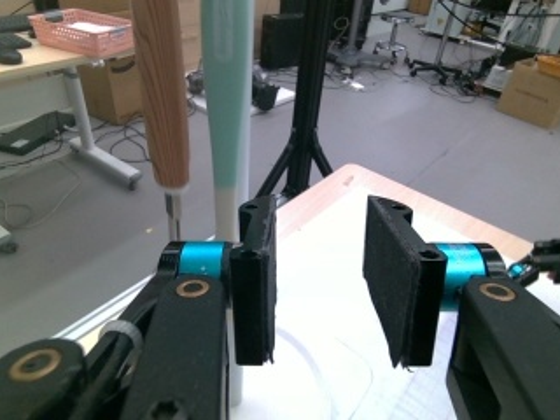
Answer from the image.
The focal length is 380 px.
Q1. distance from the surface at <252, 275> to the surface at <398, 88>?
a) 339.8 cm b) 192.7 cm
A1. a) 339.8 cm

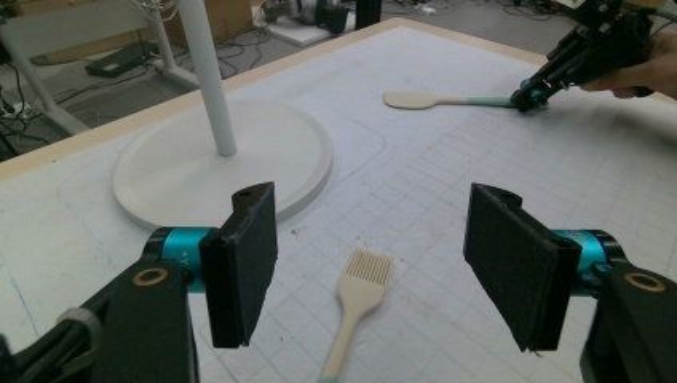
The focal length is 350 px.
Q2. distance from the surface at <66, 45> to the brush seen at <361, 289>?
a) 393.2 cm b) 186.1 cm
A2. b) 186.1 cm

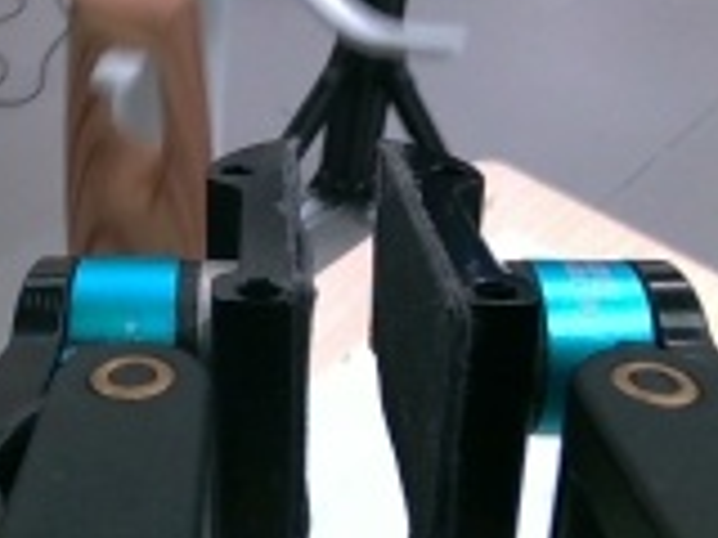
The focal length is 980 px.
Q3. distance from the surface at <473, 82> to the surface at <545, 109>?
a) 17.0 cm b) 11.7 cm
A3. a) 17.0 cm

